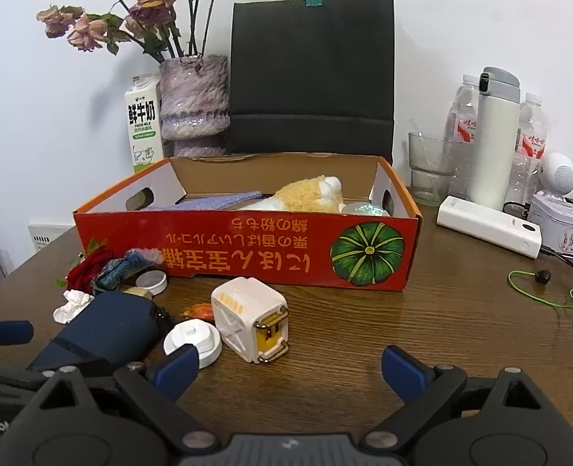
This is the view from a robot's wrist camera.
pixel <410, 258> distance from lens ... 238 mm
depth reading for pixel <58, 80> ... 636 mm
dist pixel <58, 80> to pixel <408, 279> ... 986 mm
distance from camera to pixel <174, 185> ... 467 mm
